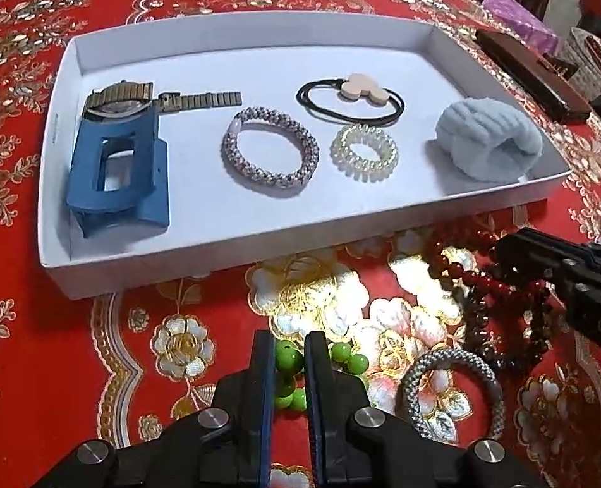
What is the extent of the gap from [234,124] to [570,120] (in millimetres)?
377

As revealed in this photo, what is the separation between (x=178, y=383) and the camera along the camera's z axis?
0.497 ft

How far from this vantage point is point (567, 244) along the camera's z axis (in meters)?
0.19

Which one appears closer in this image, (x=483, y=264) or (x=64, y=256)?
(x=64, y=256)

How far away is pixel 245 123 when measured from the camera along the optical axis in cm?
24.0

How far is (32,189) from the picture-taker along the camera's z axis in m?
0.19

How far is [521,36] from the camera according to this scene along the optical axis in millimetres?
1708

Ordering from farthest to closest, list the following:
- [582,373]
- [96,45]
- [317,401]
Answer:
[96,45]
[582,373]
[317,401]

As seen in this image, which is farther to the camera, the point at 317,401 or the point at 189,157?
the point at 189,157

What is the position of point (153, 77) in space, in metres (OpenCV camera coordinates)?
(-0.108, -0.125, 0.257)

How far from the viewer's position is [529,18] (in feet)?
5.78

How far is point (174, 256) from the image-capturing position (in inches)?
6.16

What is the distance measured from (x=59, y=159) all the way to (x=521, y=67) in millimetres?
465

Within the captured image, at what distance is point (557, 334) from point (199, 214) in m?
0.22

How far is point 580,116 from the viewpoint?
1.163ft

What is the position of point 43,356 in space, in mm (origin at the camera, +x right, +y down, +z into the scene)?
(-116, 51, 144)

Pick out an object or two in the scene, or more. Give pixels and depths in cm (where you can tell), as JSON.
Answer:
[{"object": "dark bead bracelet", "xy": [512, 344]}, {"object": "silver bracelet", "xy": [452, 392]}, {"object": "white tray", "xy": [229, 253], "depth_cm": 17.0}]

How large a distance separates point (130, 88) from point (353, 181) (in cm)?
15.8
